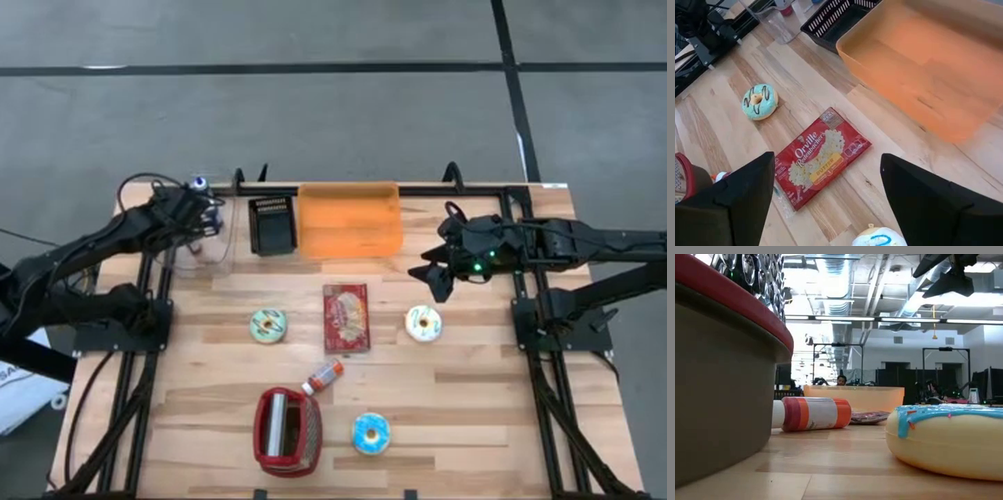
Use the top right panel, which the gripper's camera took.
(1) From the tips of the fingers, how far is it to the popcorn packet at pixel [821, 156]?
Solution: About 26.5cm
